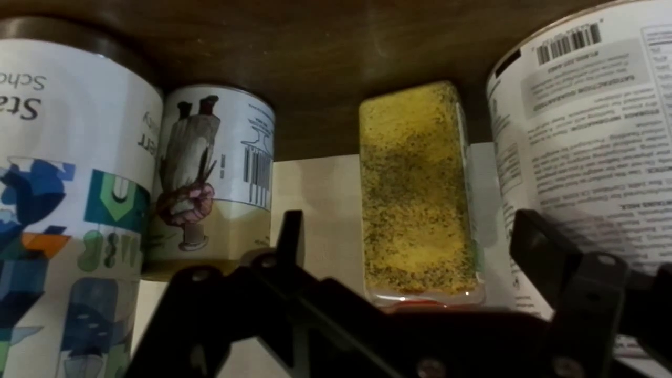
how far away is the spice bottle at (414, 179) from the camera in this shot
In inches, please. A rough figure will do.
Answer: The depth is 8 inches.
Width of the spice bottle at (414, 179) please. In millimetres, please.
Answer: The spice bottle at (414, 179): about 54 millimetres.
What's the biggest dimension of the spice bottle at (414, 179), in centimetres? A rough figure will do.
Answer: It's 11 centimetres long.
